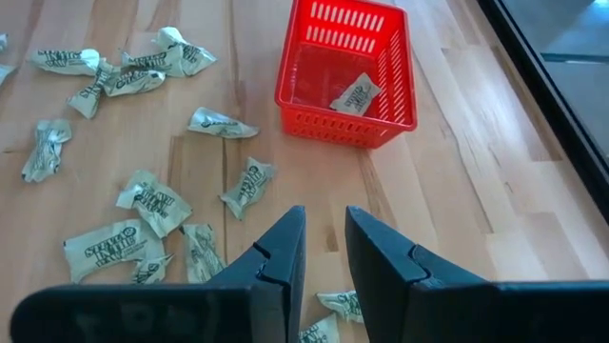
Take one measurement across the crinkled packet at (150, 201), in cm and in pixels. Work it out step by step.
Actual span: about 4.8 cm
Edge pixels: (128, 184), (179, 223)
Span in pixels = sqrt((179 - 128)^2 + (223 - 184)^2) = 64 px
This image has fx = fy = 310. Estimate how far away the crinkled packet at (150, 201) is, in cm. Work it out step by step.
Distance = focal length * actual span / span in pixels = 310 * 4.8 / 64 = 23.2 cm
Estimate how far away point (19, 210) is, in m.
0.220
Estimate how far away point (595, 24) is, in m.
2.094
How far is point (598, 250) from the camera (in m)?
0.280
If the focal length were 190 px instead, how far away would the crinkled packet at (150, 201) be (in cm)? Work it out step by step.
Distance = focal length * actual span / span in pixels = 190 * 4.8 / 64 = 14.2 cm
